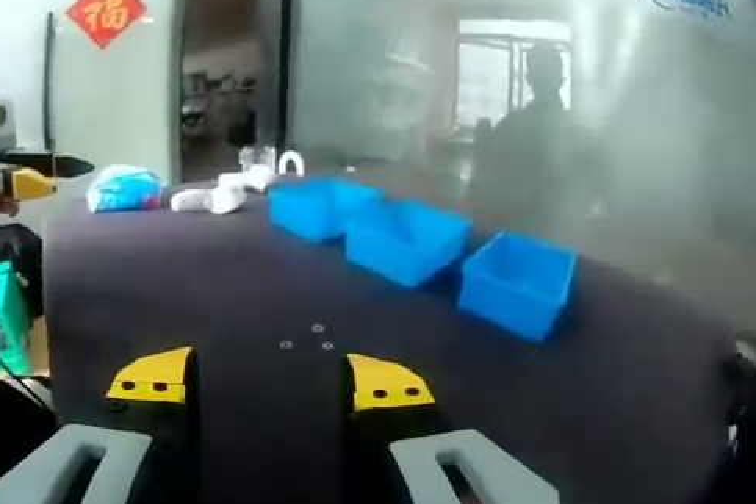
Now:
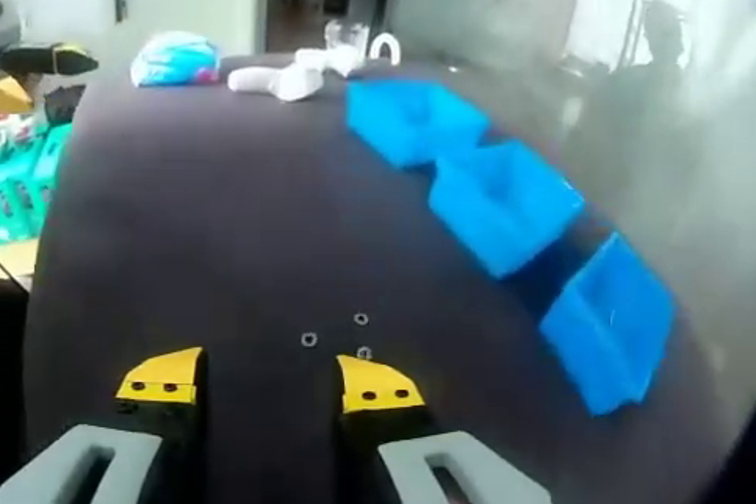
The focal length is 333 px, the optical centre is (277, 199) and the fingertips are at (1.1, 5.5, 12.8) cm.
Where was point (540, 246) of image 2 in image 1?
[443, 260]
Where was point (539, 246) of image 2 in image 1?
[442, 259]
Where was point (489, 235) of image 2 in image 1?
[398, 260]
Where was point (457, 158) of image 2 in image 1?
[361, 219]
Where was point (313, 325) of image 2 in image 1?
[287, 336]
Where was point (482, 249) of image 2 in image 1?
[396, 273]
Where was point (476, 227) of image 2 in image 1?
[387, 258]
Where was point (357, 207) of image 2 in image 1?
[294, 269]
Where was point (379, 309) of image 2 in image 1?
[330, 321]
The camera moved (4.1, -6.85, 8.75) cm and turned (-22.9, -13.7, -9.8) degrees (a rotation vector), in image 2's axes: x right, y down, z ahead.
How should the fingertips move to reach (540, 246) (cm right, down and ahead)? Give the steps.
In image 1: (443, 260)
Lens distortion: significant, but it mostly cancels in the depth
With the camera's turn undone = (443, 260) rotated by (22.9, 13.7, 9.8) degrees = (552, 164)
Parallax in y = 164 − 246 = -82 px
Pixels from centre = 164 − 199 = -35 px
Depth = (focal length × move down − pixels from centre × move ahead) / parallax = (333 × (-6.85) − (-35) × 8.75) / (-82) = (-2281.05 − (-306.25)) / (-82) = -1974.8 / (-82) = 24.1 cm
Right of the camera ≈ 25.0 cm
Down from the camera ≈ 4.4 cm
From the fingertips = (right, down, depth) − fingertips = (25.0, 4.4, 24.1) − (1.1, 5.5, 12.8) = (23.9, -1.1, 11.3) cm
Would closing now pinch that exact spot? no
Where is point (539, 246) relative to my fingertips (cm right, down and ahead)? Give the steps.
In image 1: (442, 259)
Lens distortion: significant, but it mostly cancels in the depth
With the camera's turn undone = (442, 259) rotated by (22.9, 13.7, 9.8) degrees = (551, 162)
Parallax in y = 162 − 246 = -84 px
Pixels from centre = 162 − 199 = -37 px
Depth = (focal length × move down − pixels from centre × move ahead) / parallax = (333 × (-6.85) − (-37) × 8.75) / (-84) = (-2281.05 − (-323.75)) / (-84) = -1957.3 / (-84) = 23.3 cm
Right of the camera ≈ 24.0 cm
Down from the camera ≈ 4.3 cm
From the fingertips = (right, down, depth) − fingertips = (24.0, 4.3, 23.3) − (1.1, 5.5, 12.8) = (22.9, -1.2, 10.5) cm
Would closing now pinch that exact spot? no
